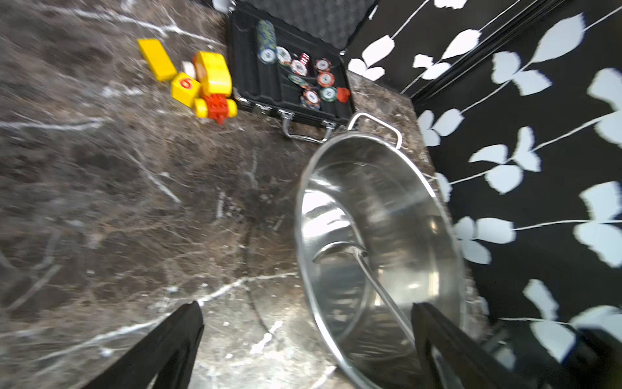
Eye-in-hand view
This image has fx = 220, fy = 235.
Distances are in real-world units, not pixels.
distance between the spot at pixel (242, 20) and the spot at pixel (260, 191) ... 0.334m
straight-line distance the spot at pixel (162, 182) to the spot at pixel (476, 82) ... 0.914m
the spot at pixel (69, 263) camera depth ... 0.224m
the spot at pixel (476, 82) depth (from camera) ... 0.710m
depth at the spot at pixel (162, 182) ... 0.293m
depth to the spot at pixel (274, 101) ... 0.395m
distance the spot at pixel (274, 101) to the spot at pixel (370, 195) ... 0.231m
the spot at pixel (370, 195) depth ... 0.379m
